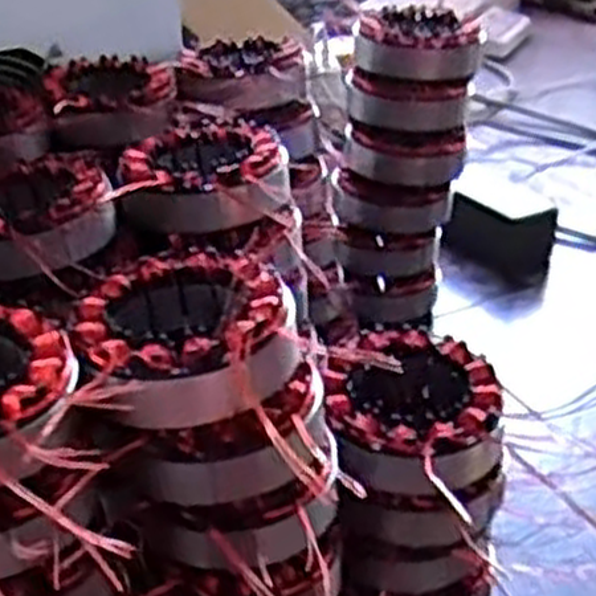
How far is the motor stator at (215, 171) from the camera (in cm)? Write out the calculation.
Endpoints: (119, 183), (288, 158)
Real span ≈ 9.0 cm
Apparent span = √((288 − 119)² + (183 − 158)²) = 171 px
Focal length ≈ 1030 px
Depth = focal length × real span / apparent span = 1030 × 9.0 / 171 = 54.2 cm
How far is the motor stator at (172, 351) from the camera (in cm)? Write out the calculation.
Endpoints: (73, 342), (299, 344)
Real span ≈ 9.0 cm
Apparent span = √((299 − 73)² + (344 − 342)²) = 226 px
Depth = focal length × real span / apparent span = 1030 × 9.0 / 226 = 41.0 cm
